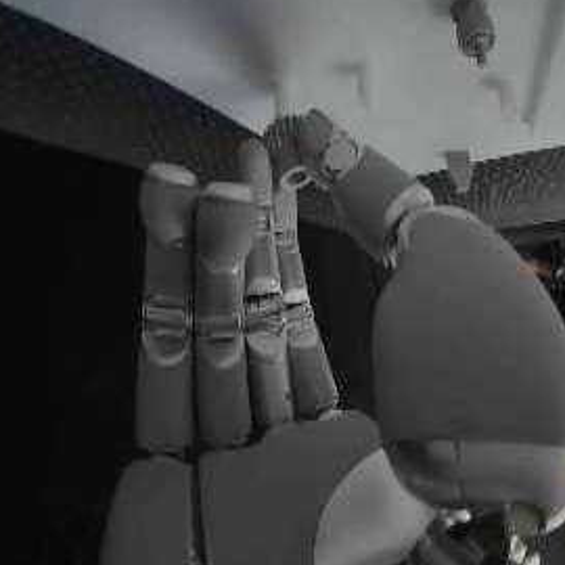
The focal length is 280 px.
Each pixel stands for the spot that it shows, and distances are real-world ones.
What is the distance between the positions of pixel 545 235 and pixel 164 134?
1498mm

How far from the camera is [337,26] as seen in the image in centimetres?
8.7

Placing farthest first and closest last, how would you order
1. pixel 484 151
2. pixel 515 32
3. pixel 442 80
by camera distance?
pixel 484 151 → pixel 442 80 → pixel 515 32

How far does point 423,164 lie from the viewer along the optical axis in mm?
204

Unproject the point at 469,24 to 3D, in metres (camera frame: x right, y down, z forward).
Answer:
(0.059, -0.068, 0.062)

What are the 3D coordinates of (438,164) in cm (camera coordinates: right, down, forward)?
(13.0, -8.0, 20.3)

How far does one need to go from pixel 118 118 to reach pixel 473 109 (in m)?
0.212

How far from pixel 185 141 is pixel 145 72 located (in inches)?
2.69

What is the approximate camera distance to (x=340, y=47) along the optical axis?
0.097m

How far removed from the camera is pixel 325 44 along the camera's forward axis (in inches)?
3.82

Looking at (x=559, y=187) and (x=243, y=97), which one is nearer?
(x=243, y=97)

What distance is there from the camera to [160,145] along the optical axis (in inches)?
7.17

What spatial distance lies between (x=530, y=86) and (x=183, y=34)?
6.65 inches

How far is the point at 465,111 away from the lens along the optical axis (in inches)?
5.02

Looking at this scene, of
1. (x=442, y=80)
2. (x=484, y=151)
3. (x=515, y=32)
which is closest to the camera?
(x=515, y=32)

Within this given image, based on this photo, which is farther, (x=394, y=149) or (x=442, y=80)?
(x=394, y=149)

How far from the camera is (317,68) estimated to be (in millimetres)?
111

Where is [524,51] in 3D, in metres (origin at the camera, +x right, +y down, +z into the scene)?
(0.102, -0.082, 0.075)

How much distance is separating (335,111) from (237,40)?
68 mm

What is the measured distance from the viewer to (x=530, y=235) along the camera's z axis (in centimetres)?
95.2

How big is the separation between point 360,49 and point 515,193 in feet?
1.047

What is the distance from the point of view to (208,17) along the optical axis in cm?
8.5

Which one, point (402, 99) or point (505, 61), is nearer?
point (505, 61)
